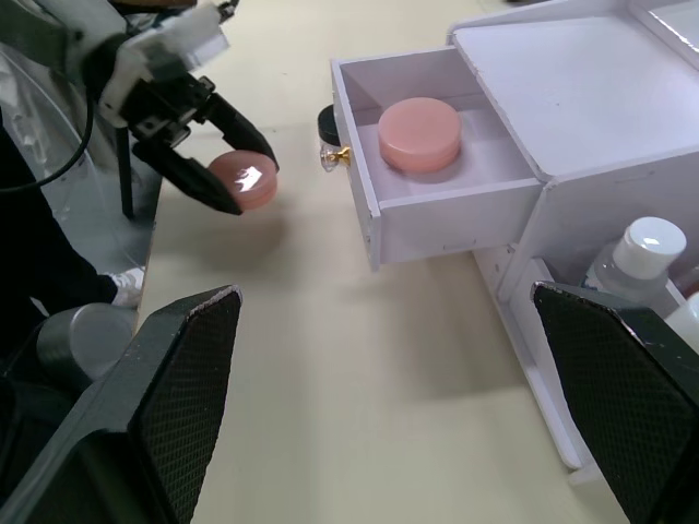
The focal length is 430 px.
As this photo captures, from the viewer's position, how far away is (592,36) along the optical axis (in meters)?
0.29

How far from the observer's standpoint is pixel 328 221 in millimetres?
360

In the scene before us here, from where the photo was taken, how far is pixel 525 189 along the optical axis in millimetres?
217

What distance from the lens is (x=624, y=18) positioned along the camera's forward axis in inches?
11.85

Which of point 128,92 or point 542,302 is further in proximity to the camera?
point 128,92

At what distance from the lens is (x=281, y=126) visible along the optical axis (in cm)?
43.7

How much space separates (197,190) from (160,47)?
0.10 metres

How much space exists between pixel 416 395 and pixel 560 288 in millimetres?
195

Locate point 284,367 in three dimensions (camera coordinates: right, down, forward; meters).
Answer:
(-0.044, 0.073, 0.285)

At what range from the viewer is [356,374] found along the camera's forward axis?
28.1 centimetres

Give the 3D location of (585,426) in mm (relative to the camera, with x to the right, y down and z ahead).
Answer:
(46, 33, 82)

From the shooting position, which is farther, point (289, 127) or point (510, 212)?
point (289, 127)

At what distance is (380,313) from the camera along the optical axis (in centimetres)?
30.7

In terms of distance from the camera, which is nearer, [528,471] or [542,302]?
[542,302]

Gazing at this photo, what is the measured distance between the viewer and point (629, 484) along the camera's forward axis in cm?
7.0

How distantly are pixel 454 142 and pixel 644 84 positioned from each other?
114 millimetres

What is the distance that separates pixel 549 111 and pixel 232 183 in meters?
0.22

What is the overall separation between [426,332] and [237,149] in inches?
8.27

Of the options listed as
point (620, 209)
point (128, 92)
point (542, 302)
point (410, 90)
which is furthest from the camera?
point (410, 90)

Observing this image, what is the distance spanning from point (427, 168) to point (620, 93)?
0.389 ft

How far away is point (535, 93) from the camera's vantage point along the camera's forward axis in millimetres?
251

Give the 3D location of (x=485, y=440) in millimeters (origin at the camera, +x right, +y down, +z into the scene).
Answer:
(81, 109, 254)

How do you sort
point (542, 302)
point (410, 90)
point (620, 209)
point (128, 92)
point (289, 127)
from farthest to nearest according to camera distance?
point (289, 127) > point (410, 90) > point (128, 92) > point (620, 209) > point (542, 302)
